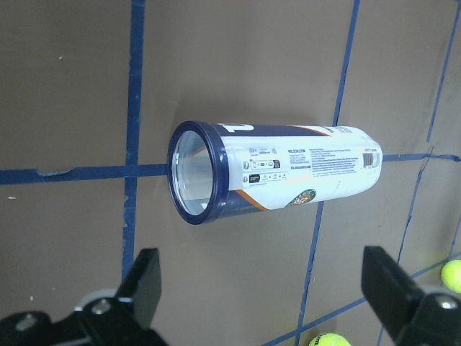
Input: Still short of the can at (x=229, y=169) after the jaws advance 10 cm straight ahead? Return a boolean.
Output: False
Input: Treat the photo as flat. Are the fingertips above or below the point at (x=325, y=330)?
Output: Above
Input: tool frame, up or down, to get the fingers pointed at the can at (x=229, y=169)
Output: Up
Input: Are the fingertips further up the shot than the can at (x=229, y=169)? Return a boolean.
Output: False
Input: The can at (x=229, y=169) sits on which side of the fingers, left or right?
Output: Left
